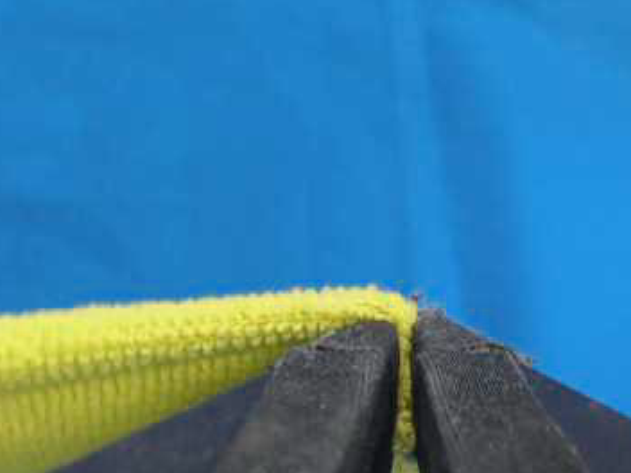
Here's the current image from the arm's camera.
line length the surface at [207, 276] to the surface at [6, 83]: 8.3 cm.
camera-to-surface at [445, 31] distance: 32.5 cm.
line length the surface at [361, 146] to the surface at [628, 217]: 7.4 cm.
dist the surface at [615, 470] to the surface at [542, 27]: 24.7 cm.
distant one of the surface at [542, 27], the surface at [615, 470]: The surface at [542, 27].
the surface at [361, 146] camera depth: 31.0 cm.
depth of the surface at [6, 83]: 32.6 cm.
